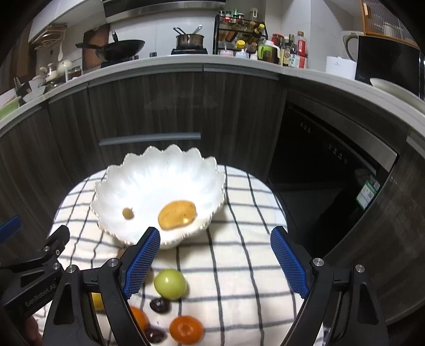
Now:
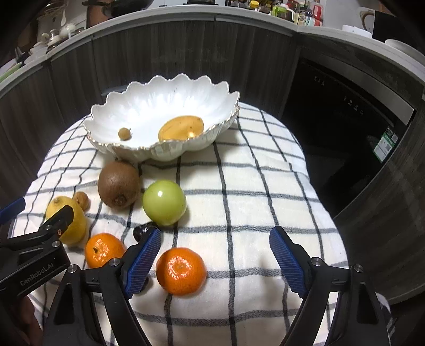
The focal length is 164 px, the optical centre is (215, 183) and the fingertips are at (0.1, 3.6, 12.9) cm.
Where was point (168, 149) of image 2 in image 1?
[169, 243]
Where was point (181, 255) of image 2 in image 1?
[185, 320]
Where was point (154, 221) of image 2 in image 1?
[164, 297]
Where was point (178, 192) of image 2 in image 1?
[180, 278]
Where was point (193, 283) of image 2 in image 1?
[195, 337]
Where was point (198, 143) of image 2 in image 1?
[192, 236]
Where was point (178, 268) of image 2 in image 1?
[184, 329]
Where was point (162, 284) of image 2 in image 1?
[174, 338]
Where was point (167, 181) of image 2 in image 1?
[171, 270]
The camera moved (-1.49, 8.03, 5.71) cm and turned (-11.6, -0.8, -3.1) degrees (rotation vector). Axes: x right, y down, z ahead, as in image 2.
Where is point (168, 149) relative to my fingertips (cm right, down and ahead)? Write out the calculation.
Same point in image 1: (169, 243)
Lens distortion: too large to triangulate
Depth ≈ 18.3 cm
Right of the camera ≈ -5.4 cm
Down from the camera ≈ -3.8 cm
Offset = (right, down, depth) − fingertips = (-5.4, -3.8, 18.3) − (0.1, 3.6, 12.9) = (-5.5, -7.4, 5.4) cm
Between the fingers? no
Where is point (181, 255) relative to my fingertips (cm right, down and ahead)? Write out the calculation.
Same point in image 1: (185, 320)
Lens distortion: too large to triangulate
Depth ≈ 12.8 cm
Right of the camera ≈ -2.8 cm
Down from the camera ≈ 6.1 cm
Offset = (right, down, depth) − fingertips = (-2.8, 6.1, 12.8) − (0.1, 3.6, 12.9) = (-2.9, 2.5, -0.1) cm
Between the fingers? no
